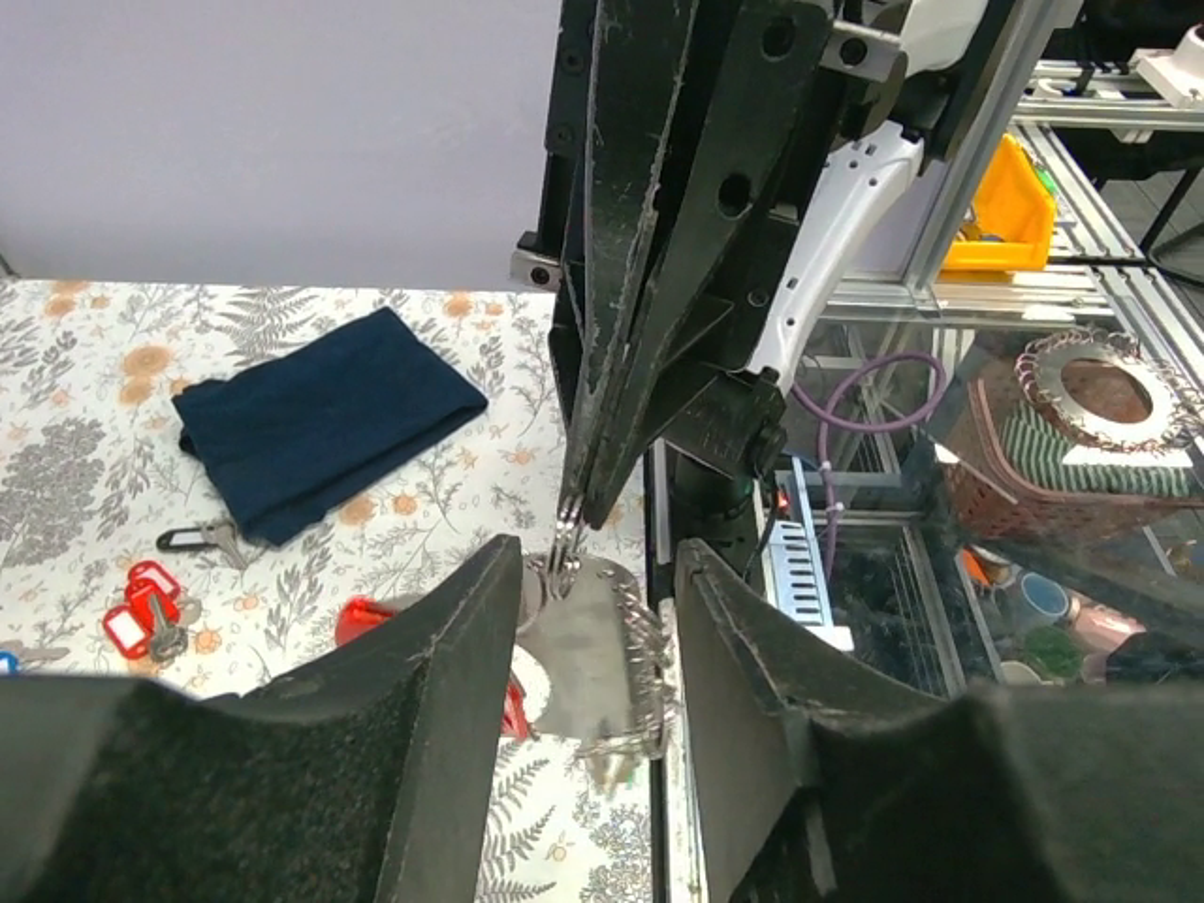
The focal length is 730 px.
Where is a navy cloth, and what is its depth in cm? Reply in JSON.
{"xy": [290, 437], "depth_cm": 61.3}
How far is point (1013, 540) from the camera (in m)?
0.599
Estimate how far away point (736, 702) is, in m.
0.081
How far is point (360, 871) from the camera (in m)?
0.064
